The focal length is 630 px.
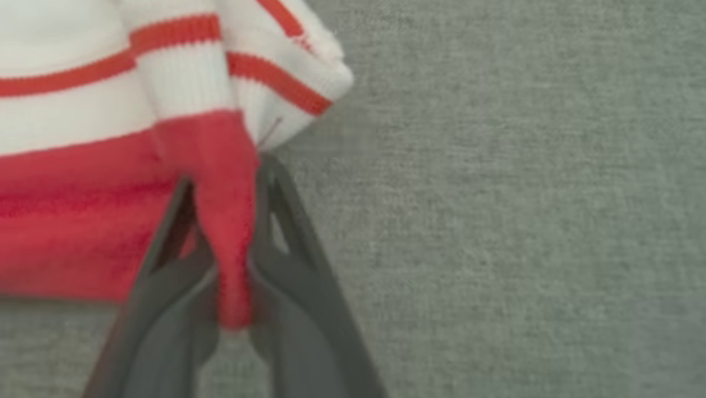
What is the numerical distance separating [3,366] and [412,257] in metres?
0.09

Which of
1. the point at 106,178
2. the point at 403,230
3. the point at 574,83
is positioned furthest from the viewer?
the point at 574,83

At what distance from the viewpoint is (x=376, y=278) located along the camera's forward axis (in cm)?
13.5

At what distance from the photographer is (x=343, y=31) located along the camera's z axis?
15.4 centimetres

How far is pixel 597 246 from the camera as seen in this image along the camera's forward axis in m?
0.15

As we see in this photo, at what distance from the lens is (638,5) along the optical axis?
0.564 feet

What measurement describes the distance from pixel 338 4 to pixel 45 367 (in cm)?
10.7

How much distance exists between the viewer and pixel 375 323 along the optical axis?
131mm

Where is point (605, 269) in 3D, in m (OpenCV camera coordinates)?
(0.050, 0.014, 0.144)

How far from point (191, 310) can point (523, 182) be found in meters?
0.09

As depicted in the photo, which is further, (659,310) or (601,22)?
(601,22)

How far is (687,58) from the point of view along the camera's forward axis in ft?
0.55

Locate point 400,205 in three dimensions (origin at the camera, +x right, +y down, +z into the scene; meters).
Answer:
(0.010, 0.001, 0.141)

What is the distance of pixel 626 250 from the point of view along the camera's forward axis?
0.15 m

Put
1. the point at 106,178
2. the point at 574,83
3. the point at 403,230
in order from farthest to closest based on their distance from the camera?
the point at 574,83 > the point at 403,230 > the point at 106,178

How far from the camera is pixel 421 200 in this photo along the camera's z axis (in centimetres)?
14.2

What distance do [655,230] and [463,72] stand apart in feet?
0.17

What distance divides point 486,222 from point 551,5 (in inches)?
2.46

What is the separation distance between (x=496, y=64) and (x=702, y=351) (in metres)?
0.07

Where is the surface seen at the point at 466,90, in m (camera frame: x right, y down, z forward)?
(0.026, -0.026, 0.154)

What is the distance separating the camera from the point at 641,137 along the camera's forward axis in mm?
157

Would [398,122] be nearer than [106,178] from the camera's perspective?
No
